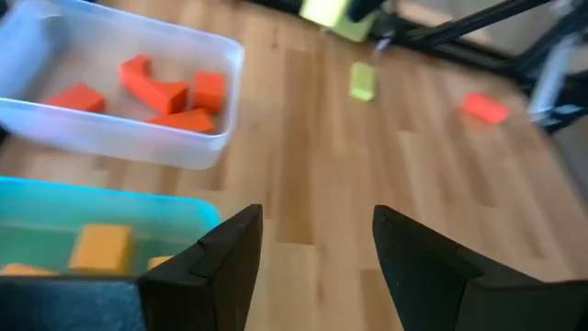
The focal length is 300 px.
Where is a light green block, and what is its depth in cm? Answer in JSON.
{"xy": [362, 82], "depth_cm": 42.6}
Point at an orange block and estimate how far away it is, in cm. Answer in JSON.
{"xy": [78, 97], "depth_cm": 26.7}
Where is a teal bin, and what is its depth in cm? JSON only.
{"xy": [48, 210], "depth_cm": 21.2}
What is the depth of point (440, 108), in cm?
47.7
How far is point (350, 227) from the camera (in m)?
0.307
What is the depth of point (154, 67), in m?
0.324
